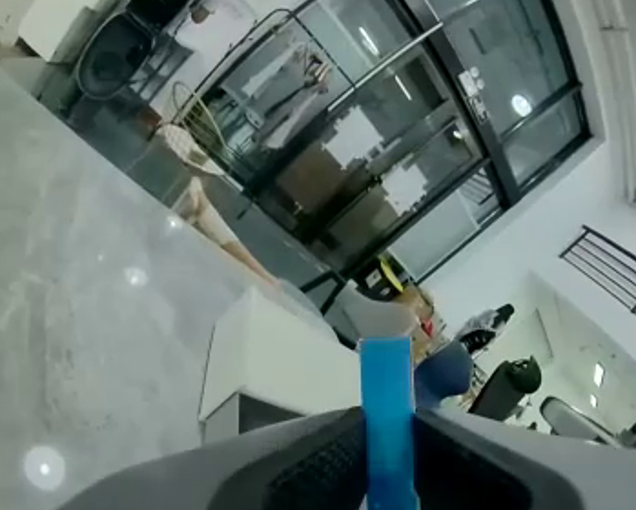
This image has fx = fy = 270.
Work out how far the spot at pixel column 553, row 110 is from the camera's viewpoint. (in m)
2.71 m
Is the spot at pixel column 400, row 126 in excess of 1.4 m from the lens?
yep
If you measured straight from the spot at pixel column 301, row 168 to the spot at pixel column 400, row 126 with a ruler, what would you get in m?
1.16 m
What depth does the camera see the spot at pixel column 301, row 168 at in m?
2.96 m
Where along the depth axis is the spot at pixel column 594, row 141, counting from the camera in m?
2.69 m
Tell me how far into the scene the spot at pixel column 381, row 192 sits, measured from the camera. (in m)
3.15 m
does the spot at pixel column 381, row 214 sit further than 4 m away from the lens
nope
